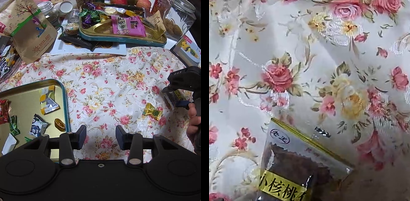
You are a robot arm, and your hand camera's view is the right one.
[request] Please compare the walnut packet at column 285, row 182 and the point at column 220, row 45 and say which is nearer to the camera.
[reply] The walnut packet at column 285, row 182
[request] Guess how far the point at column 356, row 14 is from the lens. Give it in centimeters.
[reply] 19.1 cm
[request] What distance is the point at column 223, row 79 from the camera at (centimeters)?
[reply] 18.4 cm
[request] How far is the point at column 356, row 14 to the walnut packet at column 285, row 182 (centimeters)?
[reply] 13.3 cm
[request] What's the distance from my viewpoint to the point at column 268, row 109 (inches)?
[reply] 6.9 in
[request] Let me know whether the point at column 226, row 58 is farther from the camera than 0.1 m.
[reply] Yes
